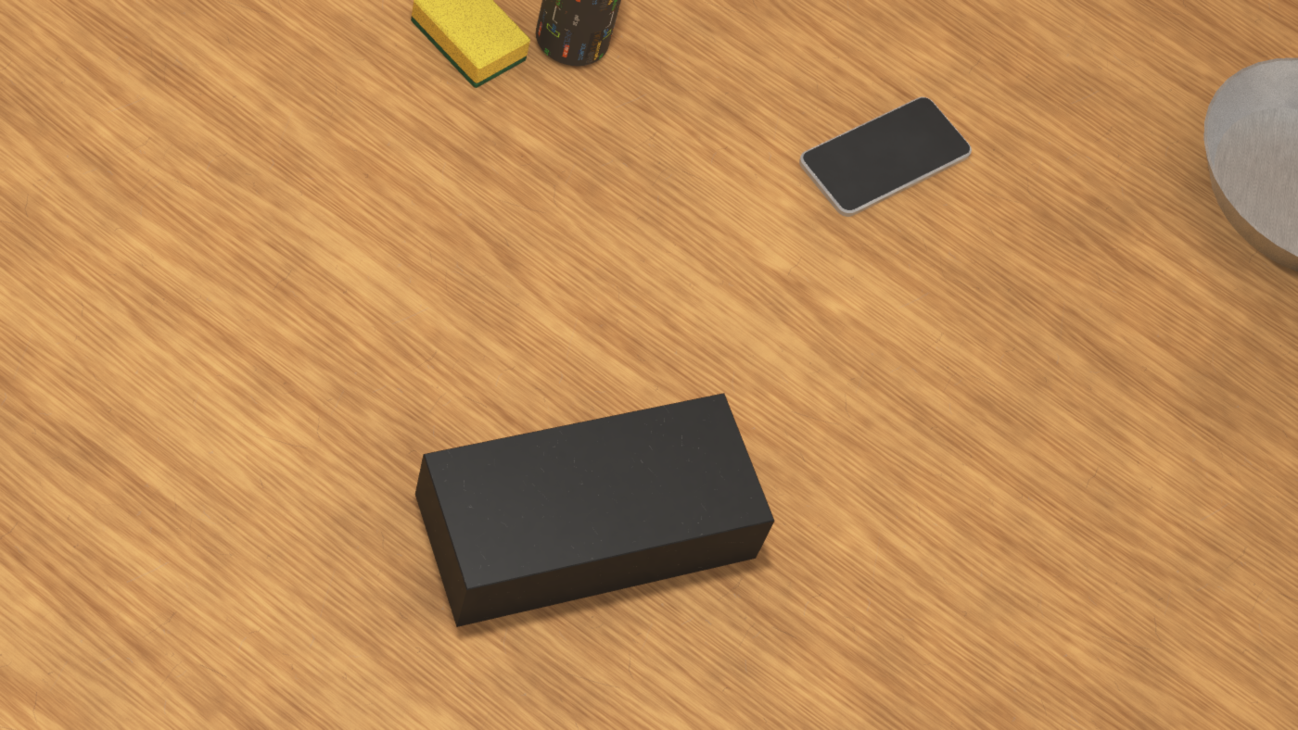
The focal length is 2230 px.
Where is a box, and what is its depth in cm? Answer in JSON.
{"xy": [591, 508], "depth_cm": 165.8}
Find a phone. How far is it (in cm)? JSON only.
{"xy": [884, 156], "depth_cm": 196.1}
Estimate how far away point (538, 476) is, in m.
1.663
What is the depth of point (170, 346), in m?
1.738
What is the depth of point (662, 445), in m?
1.698
